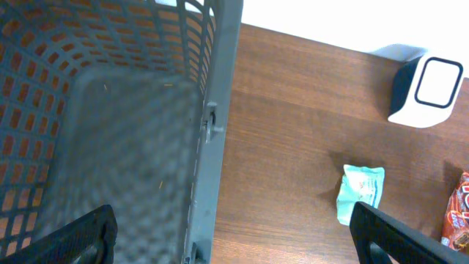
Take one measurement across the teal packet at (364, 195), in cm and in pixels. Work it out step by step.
Real size ≈ 6.9 cm
Edges: (340, 192), (379, 198)
Apparent size = √((379 - 340)² + (198 - 192)²) = 39 px
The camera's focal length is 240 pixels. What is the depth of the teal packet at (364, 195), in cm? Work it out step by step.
Depth = focal length × real size / apparent size = 240 × 6.9 / 39 = 42.5 cm
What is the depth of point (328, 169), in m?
0.47
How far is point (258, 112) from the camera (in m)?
0.48
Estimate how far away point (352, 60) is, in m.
0.51
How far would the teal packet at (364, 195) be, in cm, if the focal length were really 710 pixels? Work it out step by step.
Depth = focal length × real size / apparent size = 710 × 6.9 / 39 = 125.6 cm
